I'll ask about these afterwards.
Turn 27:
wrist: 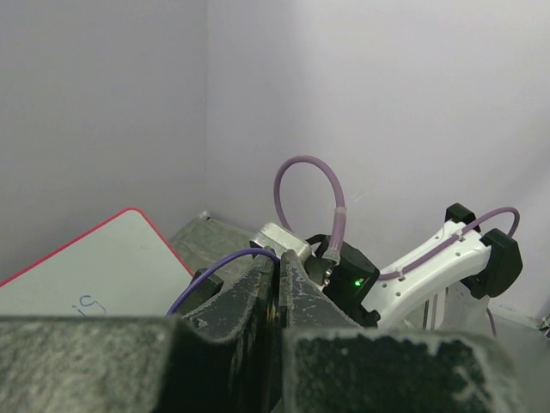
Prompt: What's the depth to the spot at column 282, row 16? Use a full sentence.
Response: The camera depth at the spot at column 282, row 16 is 82.9 centimetres.

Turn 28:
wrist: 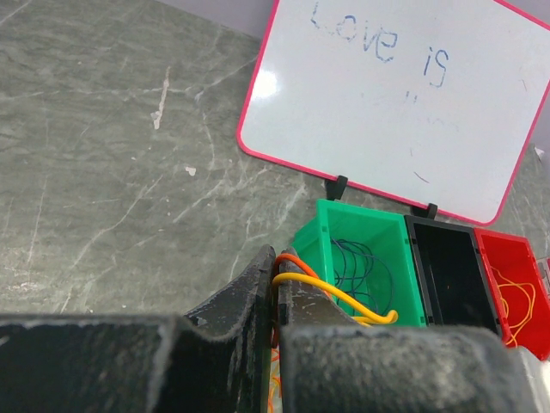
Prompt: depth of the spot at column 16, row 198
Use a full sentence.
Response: The distance from the camera to the spot at column 16, row 198 is 35.3 centimetres.

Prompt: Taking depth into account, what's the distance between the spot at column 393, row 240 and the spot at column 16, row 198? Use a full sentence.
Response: Between the spot at column 393, row 240 and the spot at column 16, row 198, the distance is 39.0 centimetres.

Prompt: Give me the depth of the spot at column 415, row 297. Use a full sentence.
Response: Along the camera's viewing axis, the spot at column 415, row 297 is 39.0 centimetres out.

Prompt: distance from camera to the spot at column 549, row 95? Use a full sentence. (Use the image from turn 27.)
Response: The image puts the spot at column 549, row 95 at a depth of 68.9 centimetres.

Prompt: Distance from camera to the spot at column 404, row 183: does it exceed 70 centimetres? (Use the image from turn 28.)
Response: Nope.

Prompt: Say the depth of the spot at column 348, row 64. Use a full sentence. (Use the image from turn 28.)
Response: The distance from the camera to the spot at column 348, row 64 comes out to 46.4 centimetres.

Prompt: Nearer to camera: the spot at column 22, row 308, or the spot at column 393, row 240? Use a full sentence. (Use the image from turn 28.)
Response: Checking the spot at column 22, row 308 against the spot at column 393, row 240, the one with less depth is the spot at column 22, row 308.

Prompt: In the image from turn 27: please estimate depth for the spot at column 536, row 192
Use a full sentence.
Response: Looking through the camera, the spot at column 536, row 192 is about 78.0 centimetres away.

